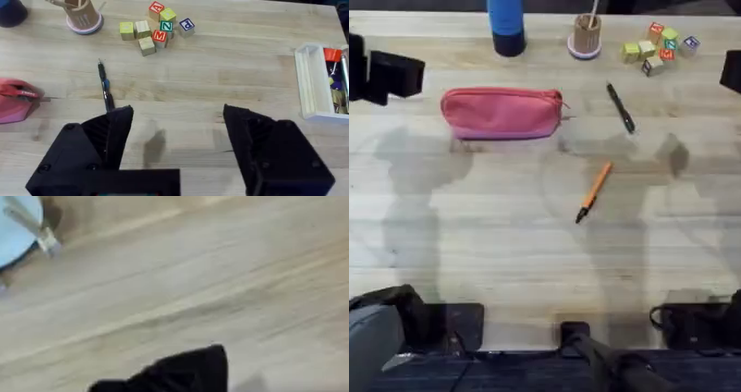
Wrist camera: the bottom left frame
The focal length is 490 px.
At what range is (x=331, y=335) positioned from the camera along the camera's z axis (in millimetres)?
400

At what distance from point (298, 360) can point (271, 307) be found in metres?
0.052

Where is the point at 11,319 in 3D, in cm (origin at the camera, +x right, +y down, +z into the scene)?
(-15.4, 2.5, 48.8)

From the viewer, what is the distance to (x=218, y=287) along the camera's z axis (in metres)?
0.440

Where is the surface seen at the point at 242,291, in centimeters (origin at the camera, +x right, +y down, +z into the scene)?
(6.1, -0.2, 43.3)

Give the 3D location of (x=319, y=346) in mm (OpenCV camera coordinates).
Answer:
(122, 44, 400)

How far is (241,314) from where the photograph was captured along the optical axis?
427 millimetres

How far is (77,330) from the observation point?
466mm

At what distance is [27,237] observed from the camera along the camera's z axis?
483 mm

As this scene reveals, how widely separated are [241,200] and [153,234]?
8.8cm

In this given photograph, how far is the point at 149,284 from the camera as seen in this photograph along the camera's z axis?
459 mm

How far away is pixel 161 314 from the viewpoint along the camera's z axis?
448mm

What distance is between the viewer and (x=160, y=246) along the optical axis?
1.533 ft

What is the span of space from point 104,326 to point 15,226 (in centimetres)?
12.1

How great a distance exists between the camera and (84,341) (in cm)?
46.1

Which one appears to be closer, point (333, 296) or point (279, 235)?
point (333, 296)

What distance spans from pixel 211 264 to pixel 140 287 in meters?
0.070

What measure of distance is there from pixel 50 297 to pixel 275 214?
225mm

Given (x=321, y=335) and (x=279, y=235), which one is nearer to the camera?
(x=321, y=335)

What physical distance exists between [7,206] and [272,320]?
0.250 metres
